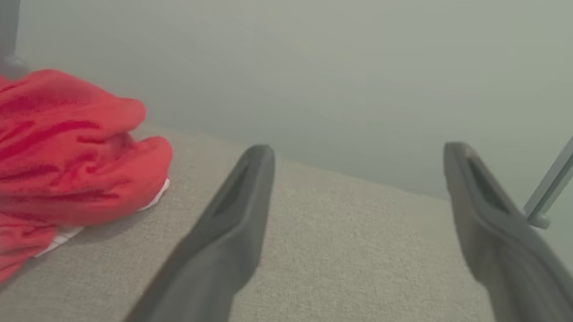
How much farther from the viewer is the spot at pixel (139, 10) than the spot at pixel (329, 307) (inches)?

approx. 14.7 inches

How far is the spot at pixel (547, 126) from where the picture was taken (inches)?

approx. 29.0 inches

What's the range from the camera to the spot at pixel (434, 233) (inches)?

approx. 16.4 inches

